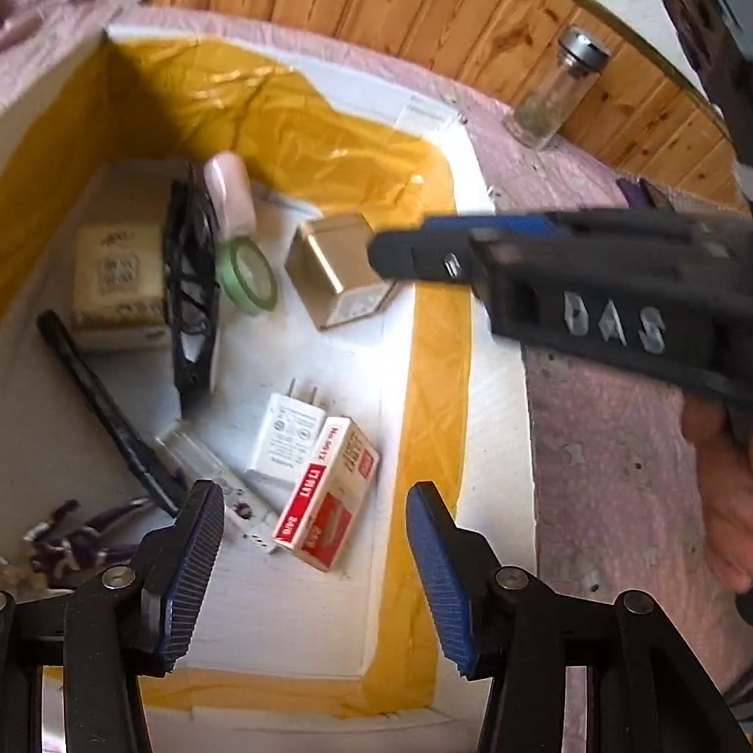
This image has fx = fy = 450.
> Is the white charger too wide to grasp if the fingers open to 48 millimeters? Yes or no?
No
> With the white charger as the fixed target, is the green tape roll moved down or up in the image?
down
